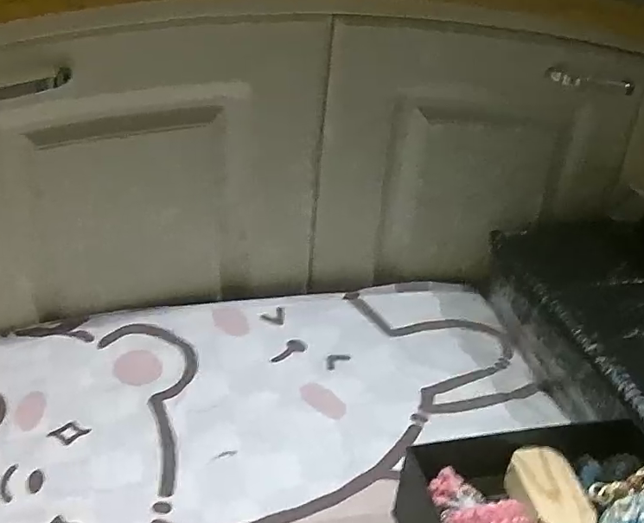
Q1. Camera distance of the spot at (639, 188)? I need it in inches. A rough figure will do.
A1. 28 inches

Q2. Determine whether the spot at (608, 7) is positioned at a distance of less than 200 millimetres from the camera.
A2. No

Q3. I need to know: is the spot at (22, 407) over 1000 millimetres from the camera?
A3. No

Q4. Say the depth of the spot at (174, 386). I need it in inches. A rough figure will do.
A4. 22 inches

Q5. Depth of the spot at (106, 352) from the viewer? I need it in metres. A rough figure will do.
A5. 0.58 metres

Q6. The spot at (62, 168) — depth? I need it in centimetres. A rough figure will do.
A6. 54 centimetres

